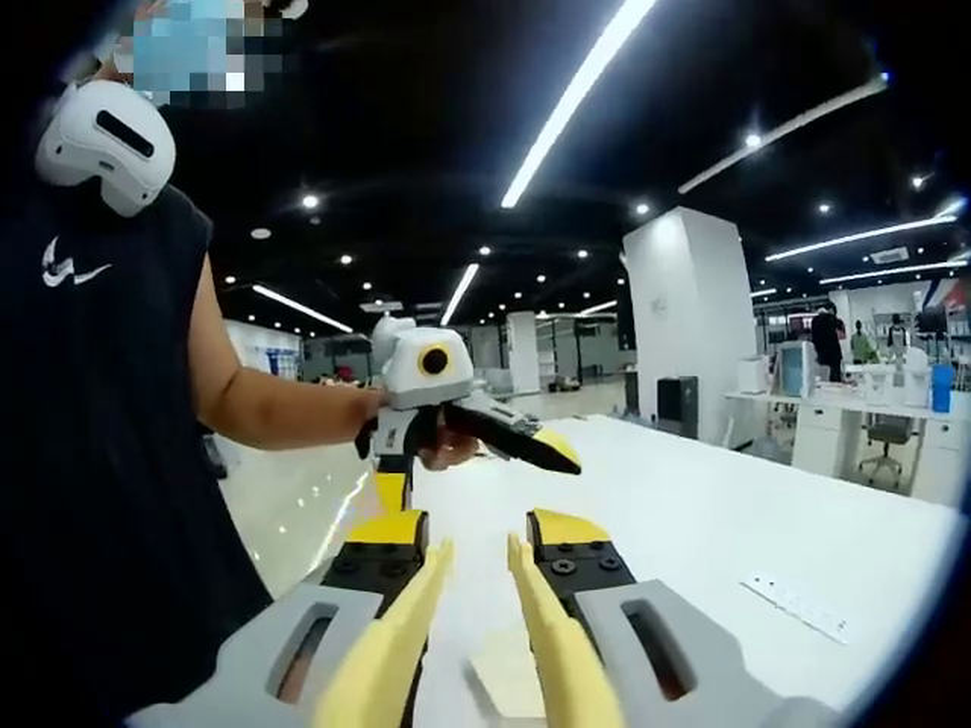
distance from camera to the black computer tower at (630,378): 358 centimetres.
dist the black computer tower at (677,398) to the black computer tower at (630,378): 112 centimetres.
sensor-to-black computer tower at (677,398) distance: 248 centimetres.
